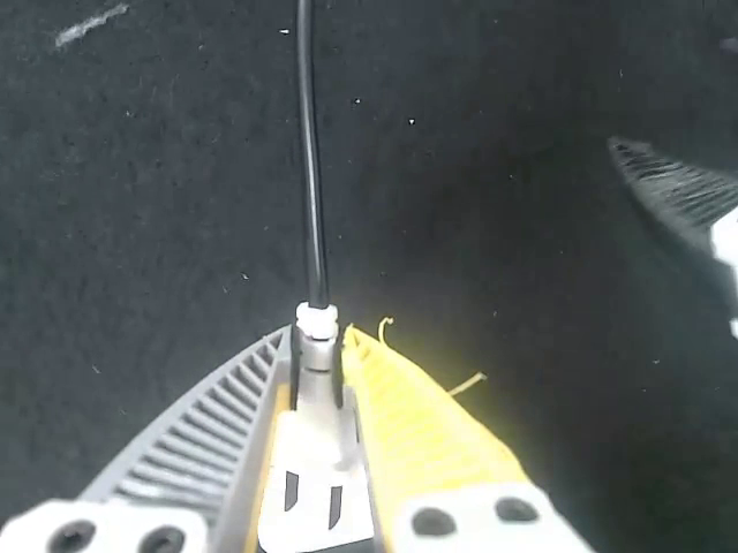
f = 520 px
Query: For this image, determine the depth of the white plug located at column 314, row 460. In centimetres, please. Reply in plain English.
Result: Looking through the camera, the white plug located at column 314, row 460 is about 13.5 centimeters away.
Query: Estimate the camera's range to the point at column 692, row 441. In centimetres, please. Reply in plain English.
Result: Looking through the camera, the point at column 692, row 441 is about 20.8 centimeters away.
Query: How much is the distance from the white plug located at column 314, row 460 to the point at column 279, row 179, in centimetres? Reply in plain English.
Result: From the white plug located at column 314, row 460 to the point at column 279, row 179 it is 12.1 centimeters.
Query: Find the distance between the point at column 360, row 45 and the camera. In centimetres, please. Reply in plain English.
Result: The point at column 360, row 45 has a depth from the camera of 21.8 centimeters.
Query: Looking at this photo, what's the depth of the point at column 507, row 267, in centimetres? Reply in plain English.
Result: Along the camera's viewing axis, the point at column 507, row 267 is 21.3 centimeters out.
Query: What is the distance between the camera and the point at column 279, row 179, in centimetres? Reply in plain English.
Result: The point at column 279, row 179 is at a depth of 21.7 centimeters.
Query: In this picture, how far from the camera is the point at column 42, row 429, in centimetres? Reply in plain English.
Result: The point at column 42, row 429 sits 21.7 centimeters from the camera.
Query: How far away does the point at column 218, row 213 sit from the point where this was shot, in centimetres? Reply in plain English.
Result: The point at column 218, row 213 lies at roughly 21.8 centimeters from the camera.
